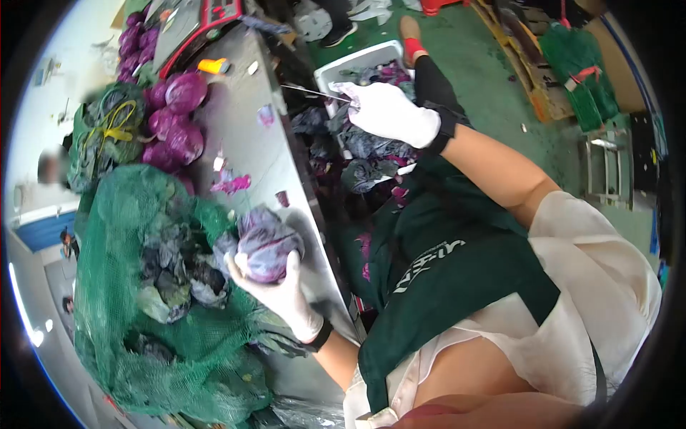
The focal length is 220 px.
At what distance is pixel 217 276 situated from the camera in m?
0.436

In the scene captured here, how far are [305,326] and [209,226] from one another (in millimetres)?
290

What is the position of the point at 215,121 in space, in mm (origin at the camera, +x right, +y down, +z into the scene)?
(-297, -212, 436)

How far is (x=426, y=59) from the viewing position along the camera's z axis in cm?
59.5

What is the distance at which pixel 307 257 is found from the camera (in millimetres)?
419

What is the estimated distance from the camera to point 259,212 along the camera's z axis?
40.5 centimetres

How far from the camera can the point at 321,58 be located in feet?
3.826

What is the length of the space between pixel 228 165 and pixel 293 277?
0.955 feet

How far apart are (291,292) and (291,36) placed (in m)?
0.936

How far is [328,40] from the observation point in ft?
3.741

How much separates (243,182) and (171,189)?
0.183 m

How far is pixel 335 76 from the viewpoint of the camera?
34.61 inches

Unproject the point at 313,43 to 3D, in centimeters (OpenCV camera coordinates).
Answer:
(-17.7, -111.6, 115.7)

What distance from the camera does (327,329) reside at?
1.113 ft

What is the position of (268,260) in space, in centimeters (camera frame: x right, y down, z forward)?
(-10.3, 7.3, 30.2)

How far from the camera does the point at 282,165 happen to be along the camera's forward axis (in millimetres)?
399

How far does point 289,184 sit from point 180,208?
0.293m

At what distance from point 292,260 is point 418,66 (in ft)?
2.511
